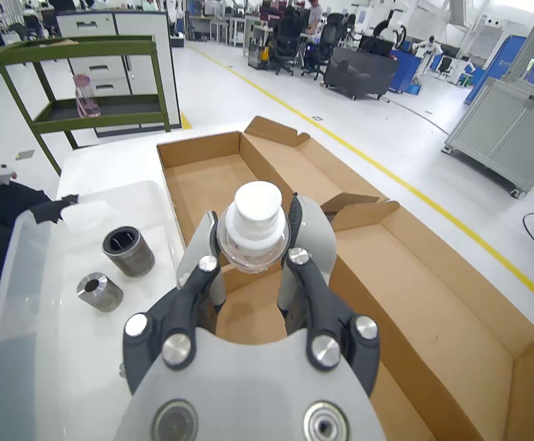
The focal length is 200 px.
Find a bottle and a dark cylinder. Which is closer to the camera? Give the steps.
Bottle: at (88, 107), depth ≈ 102.6 cm
Dark cylinder: at (138, 253), depth ≈ 28.3 cm
Depths: 28.3 < 102.6
Answer: dark cylinder
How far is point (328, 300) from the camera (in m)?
0.07
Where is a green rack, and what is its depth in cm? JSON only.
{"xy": [60, 115], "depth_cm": 99.0}
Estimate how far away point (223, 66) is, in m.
3.50
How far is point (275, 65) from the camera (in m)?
3.62
